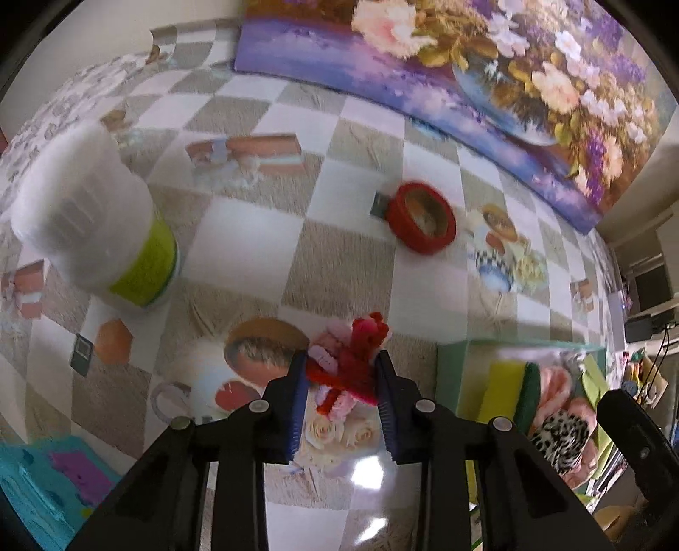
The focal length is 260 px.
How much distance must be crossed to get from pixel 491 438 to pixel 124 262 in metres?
0.14

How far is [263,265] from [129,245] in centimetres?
8.4

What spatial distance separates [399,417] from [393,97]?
29.2 cm

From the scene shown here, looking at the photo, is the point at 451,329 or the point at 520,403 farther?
the point at 451,329

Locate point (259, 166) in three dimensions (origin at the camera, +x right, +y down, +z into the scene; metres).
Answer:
(-0.059, -0.092, 0.171)

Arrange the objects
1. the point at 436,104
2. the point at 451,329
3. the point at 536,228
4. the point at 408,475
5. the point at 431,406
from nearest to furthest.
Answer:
the point at 431,406 < the point at 408,475 < the point at 451,329 < the point at 436,104 < the point at 536,228

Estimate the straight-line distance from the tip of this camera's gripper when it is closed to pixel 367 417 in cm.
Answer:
4.6

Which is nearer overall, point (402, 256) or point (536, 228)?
point (402, 256)

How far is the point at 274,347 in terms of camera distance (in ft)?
0.46

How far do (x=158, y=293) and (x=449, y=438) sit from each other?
14.5 centimetres

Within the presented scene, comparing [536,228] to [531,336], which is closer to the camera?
[531,336]

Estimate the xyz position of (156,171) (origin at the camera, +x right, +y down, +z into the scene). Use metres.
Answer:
(-0.141, -0.093, 0.150)

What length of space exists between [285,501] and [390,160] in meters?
0.27

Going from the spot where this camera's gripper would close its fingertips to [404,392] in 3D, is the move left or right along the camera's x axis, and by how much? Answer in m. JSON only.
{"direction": "right", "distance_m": 0.024}

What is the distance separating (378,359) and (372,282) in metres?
0.07

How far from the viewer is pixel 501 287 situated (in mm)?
199

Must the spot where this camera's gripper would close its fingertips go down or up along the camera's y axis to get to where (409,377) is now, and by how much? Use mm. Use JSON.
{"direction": "down", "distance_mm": 21}

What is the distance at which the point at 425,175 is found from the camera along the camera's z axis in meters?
0.21

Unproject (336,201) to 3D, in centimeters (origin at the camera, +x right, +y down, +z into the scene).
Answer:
(-0.1, -6.4, 17.8)

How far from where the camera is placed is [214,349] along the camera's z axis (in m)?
0.13

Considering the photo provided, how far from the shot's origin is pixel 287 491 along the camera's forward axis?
0.387 ft

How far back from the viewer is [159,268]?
10.6 centimetres

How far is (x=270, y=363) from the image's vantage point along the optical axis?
139 mm

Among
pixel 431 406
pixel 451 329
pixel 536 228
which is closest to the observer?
pixel 431 406

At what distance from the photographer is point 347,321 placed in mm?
156

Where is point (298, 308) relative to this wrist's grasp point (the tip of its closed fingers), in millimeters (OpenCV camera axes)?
(-23, -25, 21)

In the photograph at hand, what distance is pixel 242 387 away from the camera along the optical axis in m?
0.13
